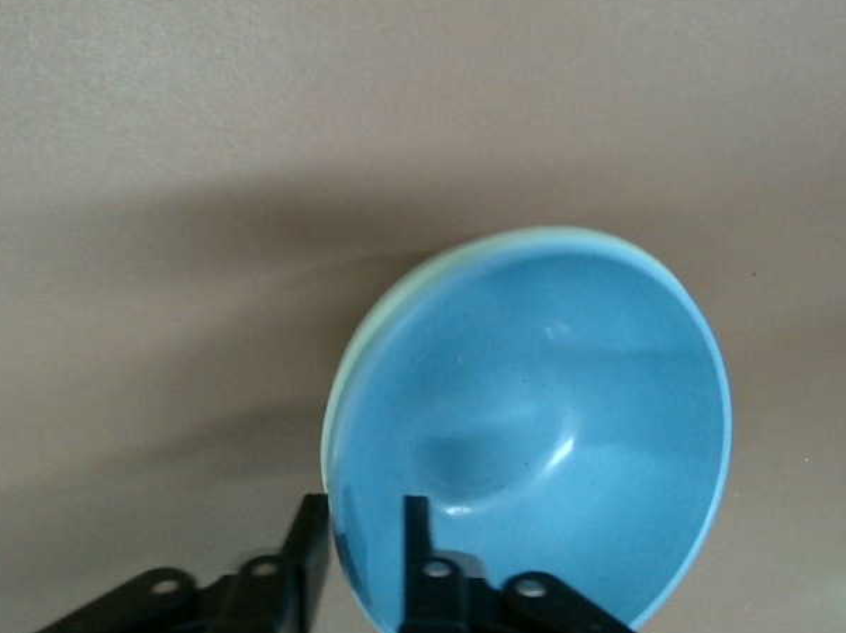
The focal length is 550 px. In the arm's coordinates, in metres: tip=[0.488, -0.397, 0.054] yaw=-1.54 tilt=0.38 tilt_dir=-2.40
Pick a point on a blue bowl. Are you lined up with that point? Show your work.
Blue bowl: pixel (534, 383)
Spot straight below the gripper: (362, 518)
Gap right in the picture ~ 0.077 m
Gap up in the picture ~ 0.017 m
Picture right, in the arm's axes = (cos(yaw), sin(yaw)) = (cos(-1.54), sin(-1.54)) = (0.031, -1.000)
Picture up, in the arm's axes = (-sin(yaw), cos(yaw)) = (1.000, 0.031)
Move = gap right * picture right + gap up * picture up = 0.077 * (0.031, -1.000) + 0.017 * (1.000, 0.031) = (0.019, -0.076) m
Goal = tip + move = (0.488, -0.397) + (0.019, -0.076) = (0.507, -0.473) m
Length of the move = sqrt(0.019**2 + (-0.076)**2) = 0.078 m
Lined up (within 0.02 m)? 0.078 >= 0.02, so no
